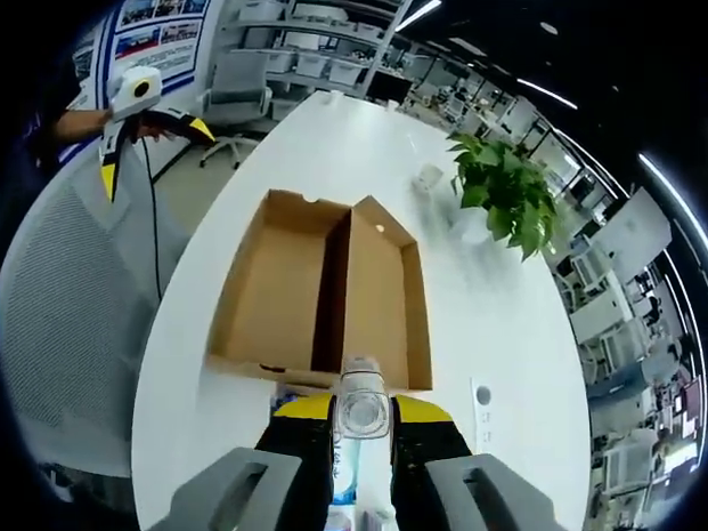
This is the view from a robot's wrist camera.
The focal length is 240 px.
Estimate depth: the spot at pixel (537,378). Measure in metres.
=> 0.432 meters
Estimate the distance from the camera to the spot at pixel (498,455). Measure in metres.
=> 0.292 meters
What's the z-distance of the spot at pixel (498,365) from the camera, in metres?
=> 0.421 meters
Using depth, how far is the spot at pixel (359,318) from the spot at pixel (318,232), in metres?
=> 0.216 meters
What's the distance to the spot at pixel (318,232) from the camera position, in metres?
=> 0.460 meters
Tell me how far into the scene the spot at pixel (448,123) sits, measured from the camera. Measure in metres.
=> 4.538 meters
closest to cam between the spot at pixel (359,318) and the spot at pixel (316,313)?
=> the spot at pixel (359,318)
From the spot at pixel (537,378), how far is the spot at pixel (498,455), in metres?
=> 0.250 meters
